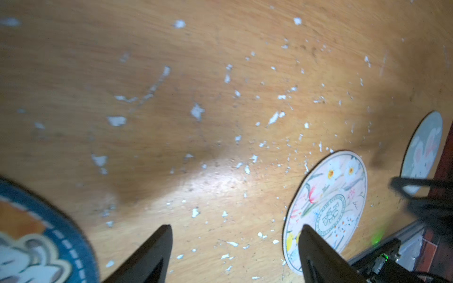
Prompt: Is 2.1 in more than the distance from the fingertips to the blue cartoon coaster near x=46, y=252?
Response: no

